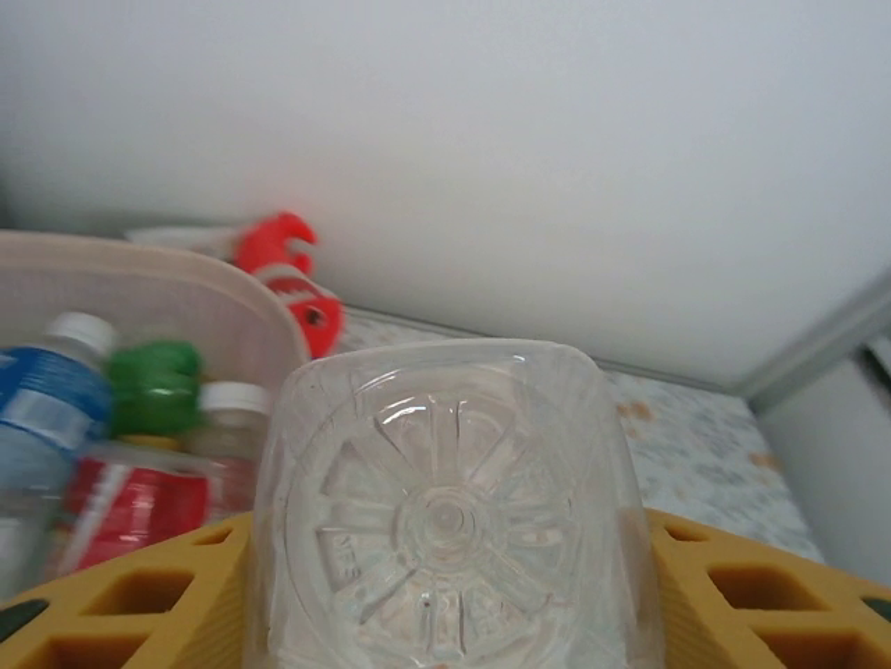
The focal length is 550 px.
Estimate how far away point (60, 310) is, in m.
0.328
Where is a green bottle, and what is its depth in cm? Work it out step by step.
Location: (156, 377)
Endpoints: (154, 342), (154, 434)
Size in the image = 434 - 342 = 92 px
Physical size ≈ 5.9 cm
Depth = focal length * physical size / size in the image = 550 * 5.9 / 92 = 35.3 cm
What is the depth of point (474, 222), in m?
0.725
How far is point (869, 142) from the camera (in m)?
0.673
